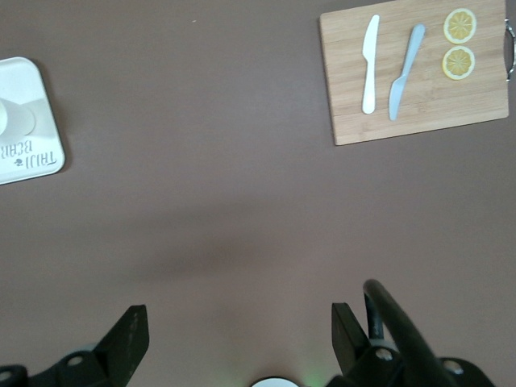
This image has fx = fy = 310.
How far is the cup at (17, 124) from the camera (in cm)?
59.2
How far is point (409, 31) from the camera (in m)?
0.561
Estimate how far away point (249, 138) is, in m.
0.603
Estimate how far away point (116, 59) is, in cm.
58.2
